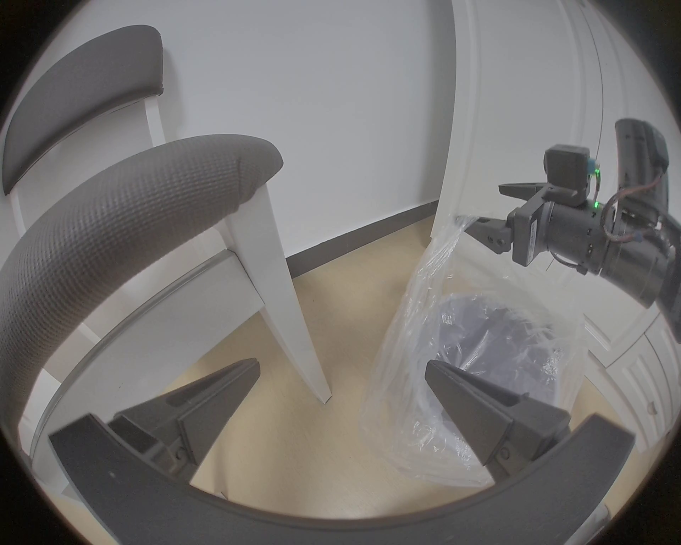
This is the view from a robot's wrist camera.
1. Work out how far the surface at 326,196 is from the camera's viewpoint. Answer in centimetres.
55.4 centimetres.
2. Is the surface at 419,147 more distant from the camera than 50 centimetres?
Yes.
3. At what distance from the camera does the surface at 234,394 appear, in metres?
0.068 metres.
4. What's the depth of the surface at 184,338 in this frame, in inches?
2.8 inches.
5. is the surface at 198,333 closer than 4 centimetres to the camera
No.
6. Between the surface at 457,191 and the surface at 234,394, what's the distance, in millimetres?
672 millimetres.
